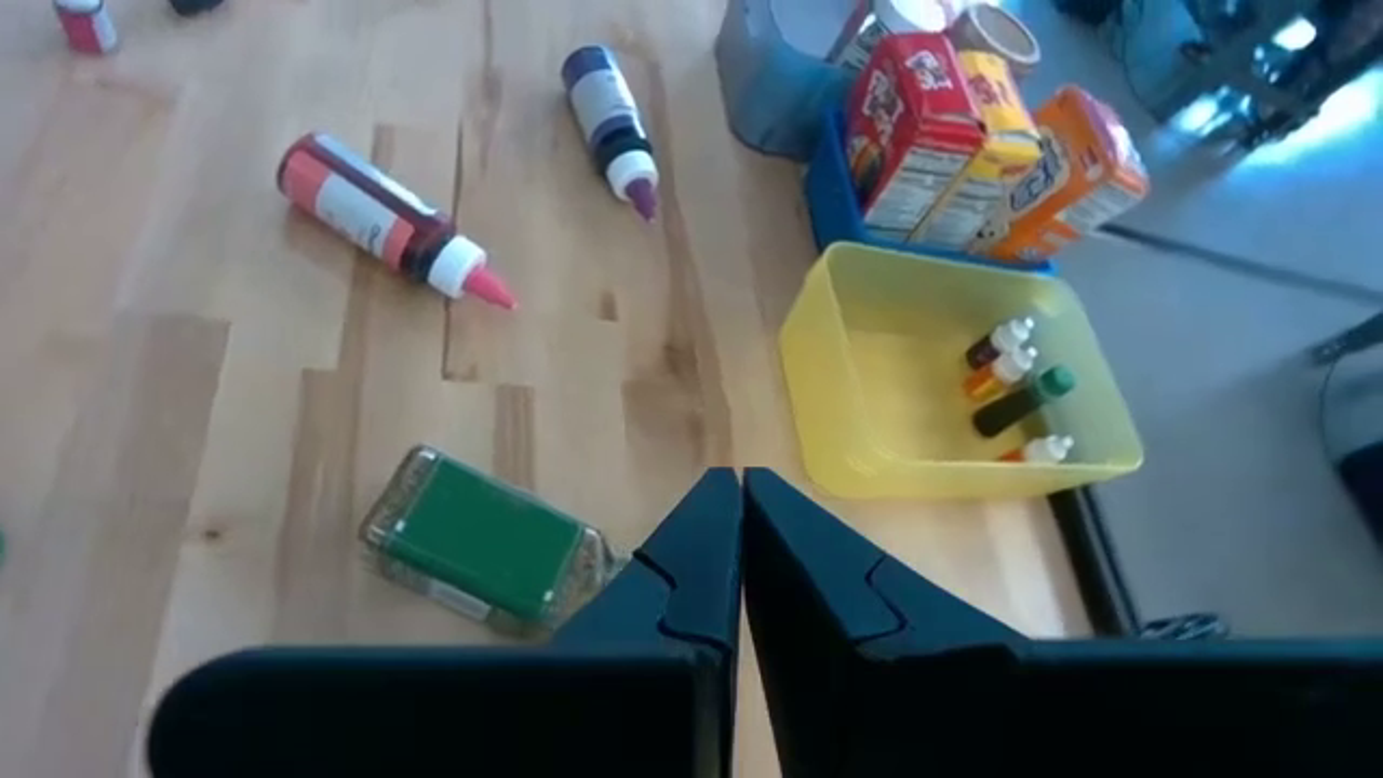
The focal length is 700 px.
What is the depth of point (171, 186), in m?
0.317
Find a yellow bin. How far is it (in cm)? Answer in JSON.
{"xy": [895, 310], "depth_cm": 42.6}
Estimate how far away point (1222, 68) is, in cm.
273.6
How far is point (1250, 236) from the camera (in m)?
2.687
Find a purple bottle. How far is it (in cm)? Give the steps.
Position in the image: (597, 89)
Edges: (589, 144), (641, 123)
Span in the image = sqrt((641 - 589)^2 + (144 - 123)^2) = 56 px
True span ≈ 3.2 cm
Depth = focal length * true span / span in the image = 700 * 3.2 / 56 = 40.0 cm
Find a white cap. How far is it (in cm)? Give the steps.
Position in the image: (459, 260)
Edges: (439, 288), (472, 243)
Span in the image = sqrt((472 - 439)^2 + (288 - 243)^2) = 56 px
True span ≈ 2.6 cm
Depth = focal length * true span / span in the image = 700 * 2.6 / 56 = 32.5 cm
